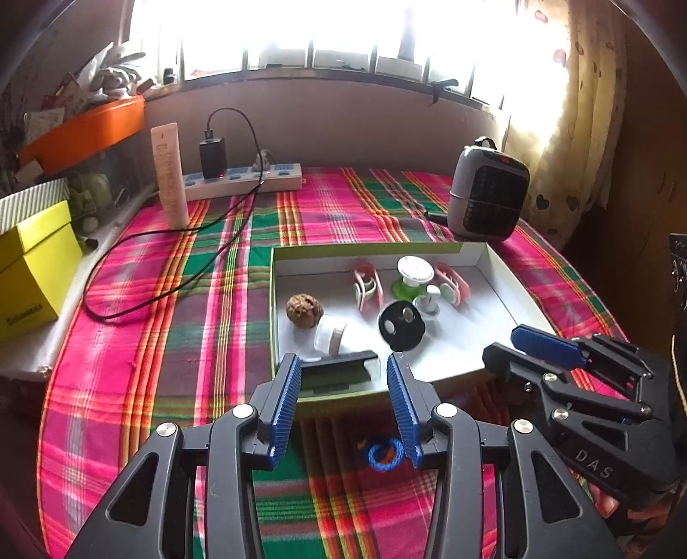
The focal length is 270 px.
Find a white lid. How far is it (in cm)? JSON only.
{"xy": [416, 270], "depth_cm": 23.0}
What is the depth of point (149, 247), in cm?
27.8
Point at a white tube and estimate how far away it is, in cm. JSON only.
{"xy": [165, 136], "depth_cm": 22.7}
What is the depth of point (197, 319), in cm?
21.0
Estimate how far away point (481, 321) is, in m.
0.237
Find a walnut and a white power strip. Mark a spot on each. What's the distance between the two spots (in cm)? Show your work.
Walnut: at (304, 309), depth ≈ 19.7 cm
White power strip: at (282, 177), depth ≈ 39.2 cm
Offset in the image plane ≈ 20.9 cm
Depth offset = 39.2 − 19.7 = 19.5 cm
Distance = √(offset in the image plane² + depth offset²) = √(20.9² + 19.5²) = 28.6 cm
